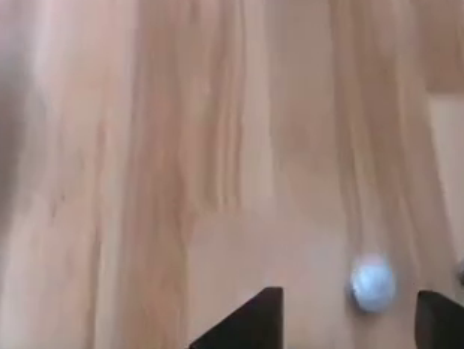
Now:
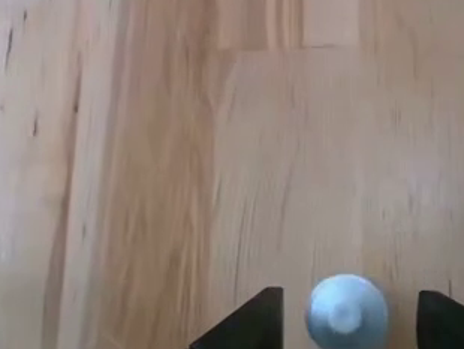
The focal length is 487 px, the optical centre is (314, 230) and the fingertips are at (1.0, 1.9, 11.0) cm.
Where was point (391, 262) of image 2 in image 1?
[301, 337]
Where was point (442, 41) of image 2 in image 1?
[322, 202]
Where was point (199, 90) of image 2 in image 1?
[177, 238]
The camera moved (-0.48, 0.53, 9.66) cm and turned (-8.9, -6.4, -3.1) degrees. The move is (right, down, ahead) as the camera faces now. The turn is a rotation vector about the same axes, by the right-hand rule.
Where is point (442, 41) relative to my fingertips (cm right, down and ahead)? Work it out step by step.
Match in image 1: (322, 202)
Lens distortion: small
With the camera's turn undone = (322, 202) rotated by (8.9, 6.4, 3.1) degrees = (381, 126)
Shift in y = 126 - 41 = 85 px
Pixels from centre = 126 - 230 = -104 px
Depth = (focal length * move down - pixels from centre * move ahead) / shift = (487 * 0.53 - (-104) * 9.66) / 85 = (258.11 - (-1004.64)) / 85 = 1262.75 / 85 = 14.9 cm
Right of the camera = (x - centre x) * depth / focal length = (442 - 314) * 14.9 / 487 = 3.9 cm
Down from the camera = (y - centre y) * depth / focal length = (41 - 230) * 14.9 / 487 = -5.8 cm
Offset = (right, down, depth) - fingertips = (3.9, -5.8, 14.9) - (1.0, 1.9, 11.0) = (2.9, -7.7, 3.9) cm
Between the fingers? no
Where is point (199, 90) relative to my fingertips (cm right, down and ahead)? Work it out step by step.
Match in image 1: (177, 238)
Lens distortion: small
With the camera's turn undone = (177, 238) rotated by (8.9, 6.4, 3.1) degrees = (235, 157)
Shift in y = 157 - 90 = 67 px
Pixels from centre = 157 - 230 = -73 px
Depth = (focal length * move down - pixels from centre * move ahead) / shift = (487 * 0.53 - (-73) * 9.66) / 67 = (258.11 - (-705.18)) / 67 = 963.29 / 67 = 14.4 cm
Right of the camera = (x - centre x) * depth / focal length = (199 - 314) * 14.4 / 487 = -3.4 cm
Down from the camera = (y - centre y) * depth / focal length = (90 - 230) * 14.4 / 487 = -4.1 cm
Offset = (right, down, depth) - fingertips = (-3.4, -4.1, 14.4) - (1.0, 1.9, 11.0) = (-4.4, -6.0, 3.4) cm
Between the fingers? no
